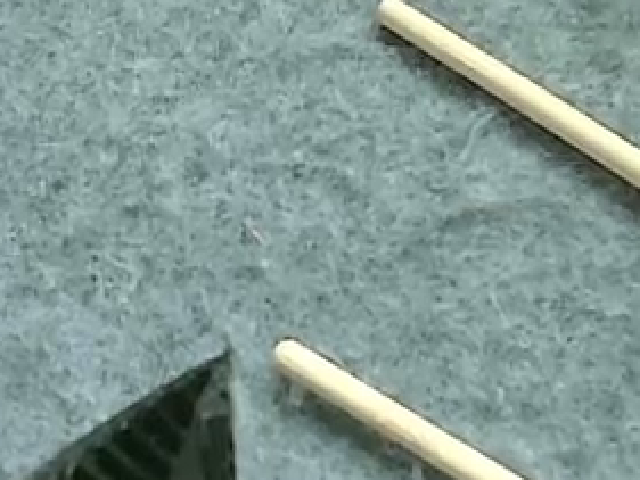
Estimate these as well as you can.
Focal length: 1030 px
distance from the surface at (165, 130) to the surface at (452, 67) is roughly 6 centimetres
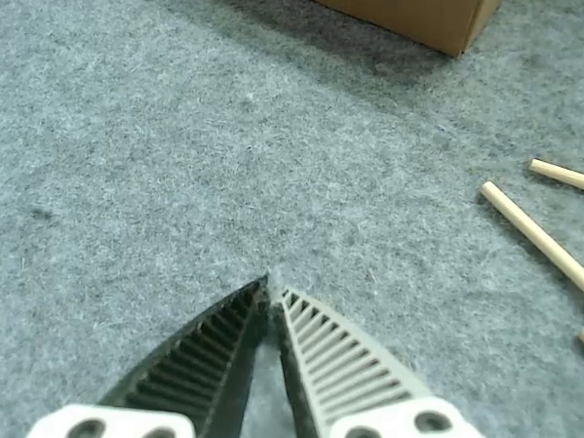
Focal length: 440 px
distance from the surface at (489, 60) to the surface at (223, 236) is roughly 15 centimetres
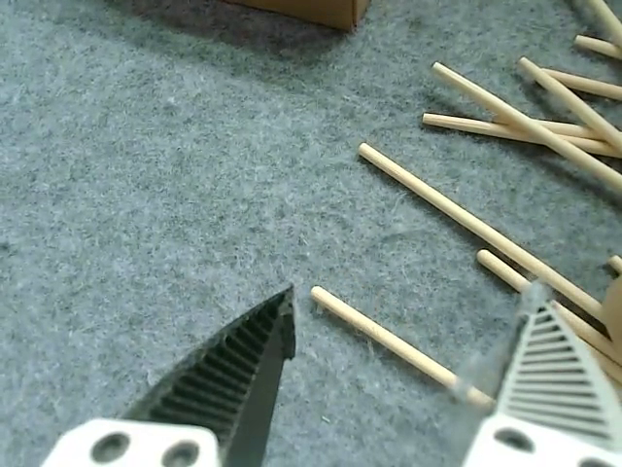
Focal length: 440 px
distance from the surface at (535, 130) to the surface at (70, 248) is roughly 21 centimetres
